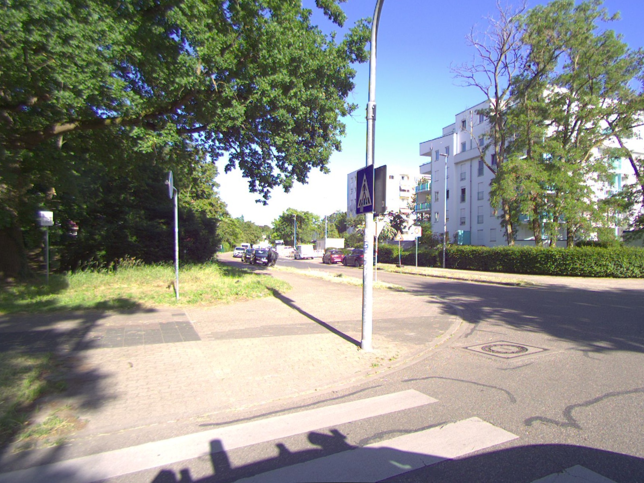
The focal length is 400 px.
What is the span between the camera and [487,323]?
8.56 metres

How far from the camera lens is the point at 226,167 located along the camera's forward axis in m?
22.0

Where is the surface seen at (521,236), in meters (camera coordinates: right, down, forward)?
(21.02, -0.53, 40.65)

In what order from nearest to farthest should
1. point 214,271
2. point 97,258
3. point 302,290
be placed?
point 302,290, point 214,271, point 97,258

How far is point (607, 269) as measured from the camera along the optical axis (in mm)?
20459

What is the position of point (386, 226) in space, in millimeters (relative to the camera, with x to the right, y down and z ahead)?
(9505, -2100, 57806)

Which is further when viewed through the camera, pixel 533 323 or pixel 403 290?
pixel 403 290

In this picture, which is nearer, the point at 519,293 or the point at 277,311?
the point at 277,311

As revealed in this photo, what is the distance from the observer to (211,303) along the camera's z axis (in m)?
10.3

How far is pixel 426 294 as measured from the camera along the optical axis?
1350 centimetres

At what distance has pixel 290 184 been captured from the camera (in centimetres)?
1806

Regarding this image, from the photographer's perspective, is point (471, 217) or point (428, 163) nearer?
point (471, 217)

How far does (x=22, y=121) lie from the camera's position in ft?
53.7

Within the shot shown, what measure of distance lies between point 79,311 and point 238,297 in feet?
12.4

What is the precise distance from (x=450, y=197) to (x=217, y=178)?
2934cm

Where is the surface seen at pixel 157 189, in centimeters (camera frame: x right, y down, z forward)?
(-1315, -397, 3254)

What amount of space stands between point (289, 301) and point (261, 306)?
1.11 meters

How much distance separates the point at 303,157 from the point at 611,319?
1235cm

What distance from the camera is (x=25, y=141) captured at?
15.6m

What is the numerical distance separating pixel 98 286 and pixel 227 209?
33501mm

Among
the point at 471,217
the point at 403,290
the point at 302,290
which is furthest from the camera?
the point at 471,217

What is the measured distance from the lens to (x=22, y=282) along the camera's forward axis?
570 inches

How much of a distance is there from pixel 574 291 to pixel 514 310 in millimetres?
5868
